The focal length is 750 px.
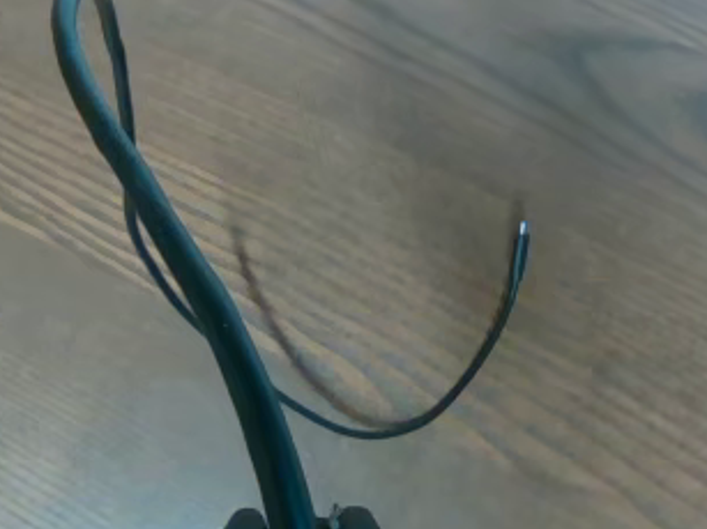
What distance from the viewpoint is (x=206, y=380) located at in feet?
1.355

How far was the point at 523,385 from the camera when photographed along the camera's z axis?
42.0 cm

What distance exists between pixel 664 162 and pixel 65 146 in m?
0.363

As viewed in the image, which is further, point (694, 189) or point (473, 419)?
point (694, 189)

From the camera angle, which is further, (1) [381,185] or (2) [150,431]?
(1) [381,185]

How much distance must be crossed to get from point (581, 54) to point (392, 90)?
4.79 inches

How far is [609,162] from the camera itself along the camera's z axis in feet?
1.514

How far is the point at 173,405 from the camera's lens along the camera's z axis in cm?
40.8

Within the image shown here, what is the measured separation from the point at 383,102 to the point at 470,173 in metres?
0.070

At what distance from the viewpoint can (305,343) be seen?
0.421m

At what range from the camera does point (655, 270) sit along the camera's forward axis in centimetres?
44.2

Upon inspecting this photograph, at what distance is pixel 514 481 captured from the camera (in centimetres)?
40.4

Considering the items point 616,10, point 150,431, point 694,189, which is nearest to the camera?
point 150,431

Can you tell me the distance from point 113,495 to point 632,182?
348 mm

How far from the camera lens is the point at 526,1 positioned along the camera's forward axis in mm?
493

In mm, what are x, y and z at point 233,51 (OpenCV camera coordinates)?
(-77, -135, 475)

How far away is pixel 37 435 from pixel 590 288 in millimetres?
322

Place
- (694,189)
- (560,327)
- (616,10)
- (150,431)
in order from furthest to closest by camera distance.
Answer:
(616,10) > (694,189) > (560,327) > (150,431)

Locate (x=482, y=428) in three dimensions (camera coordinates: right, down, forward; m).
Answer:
(0.070, 0.090, 0.412)

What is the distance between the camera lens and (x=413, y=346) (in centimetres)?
42.4

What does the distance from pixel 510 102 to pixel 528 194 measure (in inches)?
2.41

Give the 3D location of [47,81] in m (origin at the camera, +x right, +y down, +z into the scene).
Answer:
(-0.194, -0.116, 0.464)

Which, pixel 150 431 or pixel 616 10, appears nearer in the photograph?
pixel 150 431
